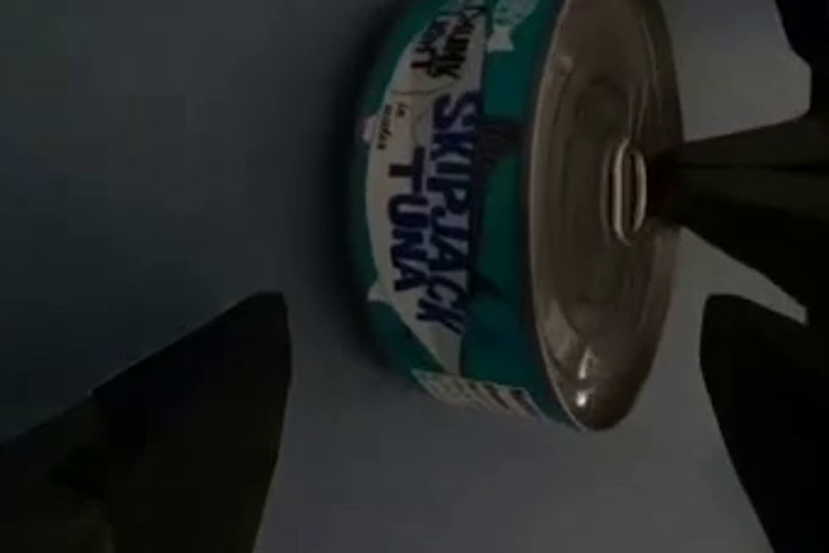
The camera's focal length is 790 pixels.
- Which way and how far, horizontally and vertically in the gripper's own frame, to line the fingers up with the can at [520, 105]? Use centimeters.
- Right: 0.5cm, then up: 2.4cm.
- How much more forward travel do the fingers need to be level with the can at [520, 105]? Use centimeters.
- 2.9cm.
